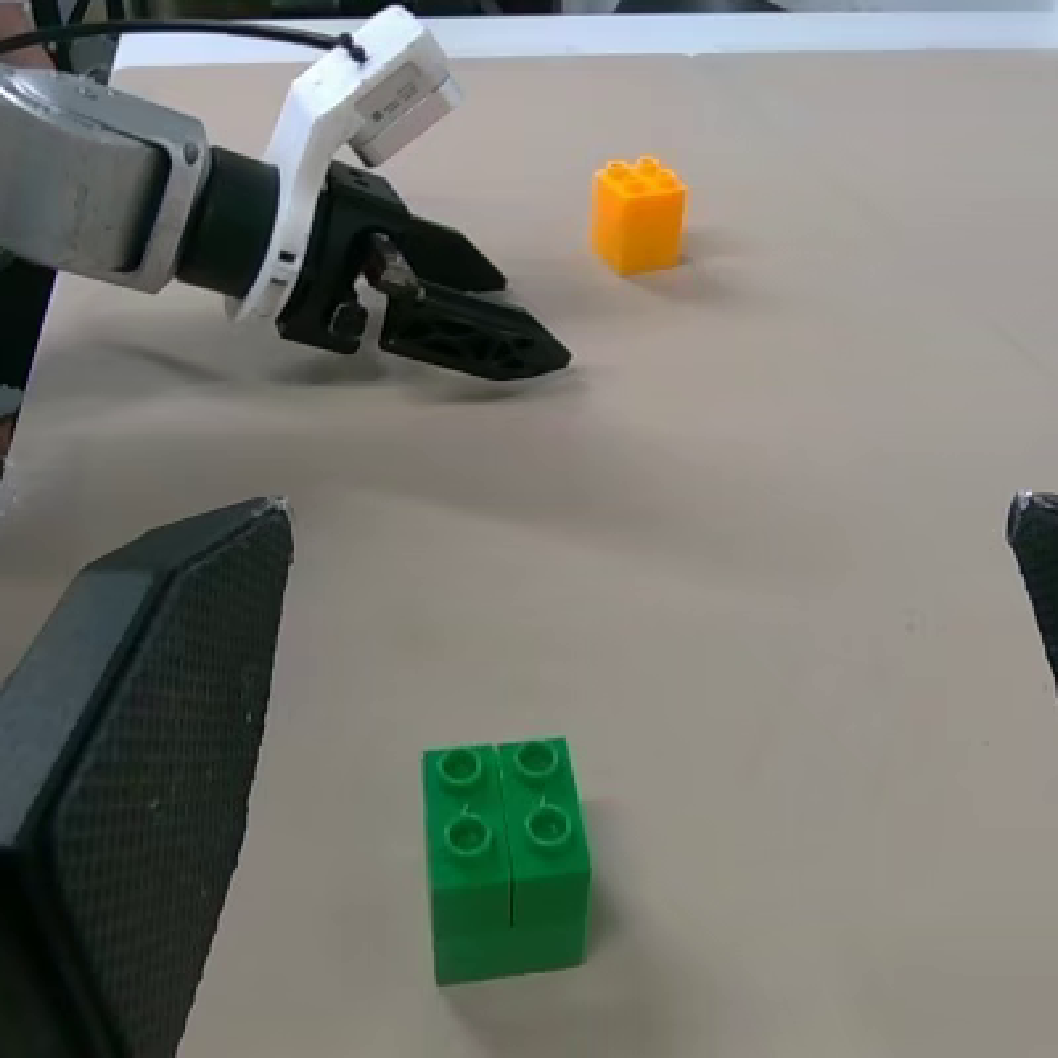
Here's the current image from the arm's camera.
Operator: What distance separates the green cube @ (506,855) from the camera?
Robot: 19.4 centimeters
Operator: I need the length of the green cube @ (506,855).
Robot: 4.7 centimeters
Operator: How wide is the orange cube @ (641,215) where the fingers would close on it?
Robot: 4.3 centimeters
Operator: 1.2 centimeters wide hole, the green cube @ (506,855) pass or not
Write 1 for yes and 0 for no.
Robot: 0
